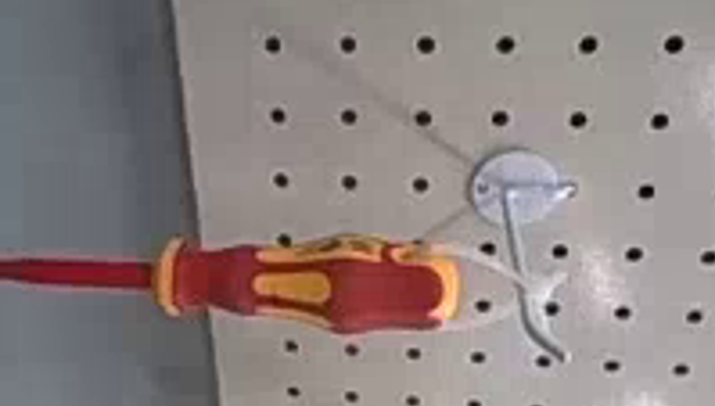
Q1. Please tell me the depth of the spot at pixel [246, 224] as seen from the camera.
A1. 34.0 cm, roughly.

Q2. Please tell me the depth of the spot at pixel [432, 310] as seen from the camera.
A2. 25.0 cm, roughly.

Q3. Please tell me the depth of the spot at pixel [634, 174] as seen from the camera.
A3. 31.5 cm, roughly.

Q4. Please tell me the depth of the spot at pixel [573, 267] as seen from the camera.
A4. 33.6 cm, roughly.

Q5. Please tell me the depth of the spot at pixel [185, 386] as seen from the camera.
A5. 43.4 cm, roughly.

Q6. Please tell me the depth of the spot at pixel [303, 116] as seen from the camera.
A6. 31.5 cm, roughly.

